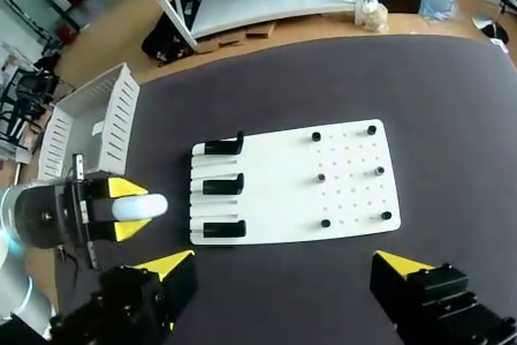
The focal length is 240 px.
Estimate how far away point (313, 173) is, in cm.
33.1
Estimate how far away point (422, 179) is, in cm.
31.0
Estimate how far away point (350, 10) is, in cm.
123.8
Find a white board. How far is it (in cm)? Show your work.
Location: (283, 204)
Endpoints: (284, 131), (297, 241)
Size in the image = √((297 − 284)² + (241 − 131)²) = 111 px
Real size ≈ 15.7 cm
Depth = focal length × real size ÷ size in the image = 240 × 15.7 ÷ 111 = 33.9 cm
